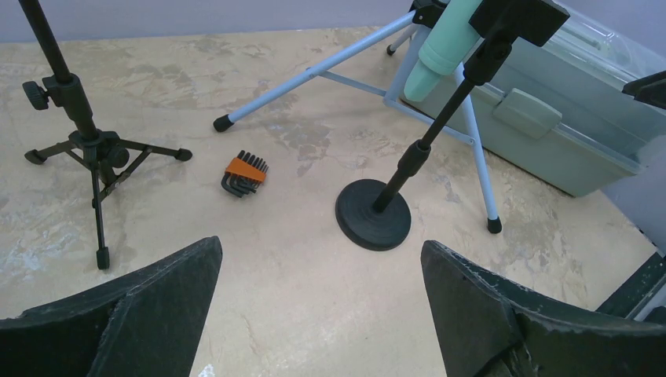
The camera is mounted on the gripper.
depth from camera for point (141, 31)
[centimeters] 55.1 centimeters
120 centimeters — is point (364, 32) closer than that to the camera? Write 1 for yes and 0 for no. 1
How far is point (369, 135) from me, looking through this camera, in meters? 0.574 meters
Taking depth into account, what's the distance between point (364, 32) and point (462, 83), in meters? 0.537 meters
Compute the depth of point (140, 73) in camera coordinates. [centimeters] 50.8 centimeters
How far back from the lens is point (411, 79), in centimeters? 28.1 centimeters
